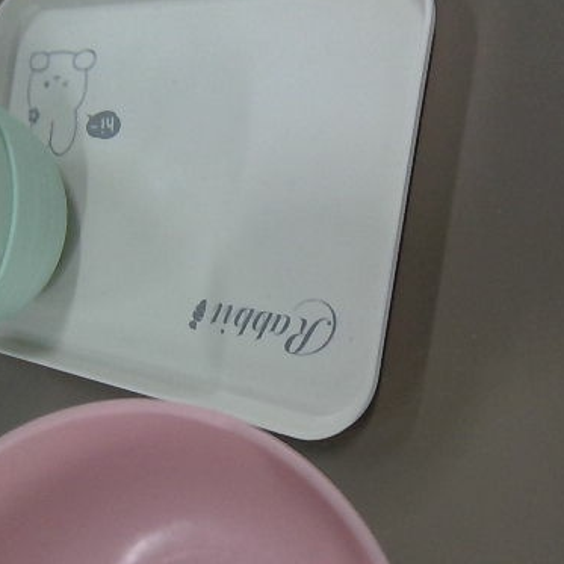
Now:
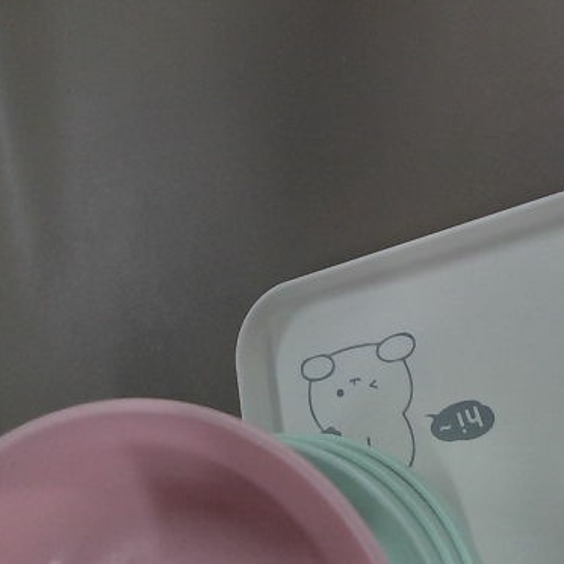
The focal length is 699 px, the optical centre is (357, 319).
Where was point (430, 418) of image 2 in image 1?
[88, 117]
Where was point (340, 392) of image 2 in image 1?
[47, 84]
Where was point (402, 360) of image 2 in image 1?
[85, 71]
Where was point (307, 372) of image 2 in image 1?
[33, 63]
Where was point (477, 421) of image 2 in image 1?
[110, 127]
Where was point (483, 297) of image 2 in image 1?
[141, 36]
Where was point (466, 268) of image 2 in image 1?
[139, 10]
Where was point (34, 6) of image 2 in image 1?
out of view
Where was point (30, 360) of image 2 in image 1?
out of view
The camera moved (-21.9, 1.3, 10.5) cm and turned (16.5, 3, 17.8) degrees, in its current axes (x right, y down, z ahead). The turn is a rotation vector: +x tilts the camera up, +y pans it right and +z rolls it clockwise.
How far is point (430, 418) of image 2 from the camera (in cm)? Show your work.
In image 1: (88, 117)
Lens distortion: small
Without the rotation = (88, 117) rotated by (-16.5, -3, -17.8) degrees = (34, 415)
Disparity in x = 34 − 430 = -396 px
Pixels from centre = 34 − 357 = -323 px
Depth = (focal length × move right − pixels from centre × move ahead) / disparity = (699 × (-21.9) − (-323) × 10.5) / (-396) = (-15308.1 − (-3391.5)) / (-396) = -11916.6 / (-396) = 30.1 cm
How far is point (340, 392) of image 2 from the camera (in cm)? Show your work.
In image 1: (47, 84)
Lens distortion: small
Without the rotation = (47, 84) rotated by (-16.5, -3, -17.8) degrees = (-13, 396)
Disparity in x = -13 − 340 = -353 px
Pixels from centre = -13 − 357 = -370 px
Depth = (focal length × move right − pixels from centre × move ahead) / disparity = (699 × (-21.9) − (-370) × 10.5) / (-353) = (-15308.1 − (-3885)) / (-353) = -11423.1 / (-353) = 32.4 cm
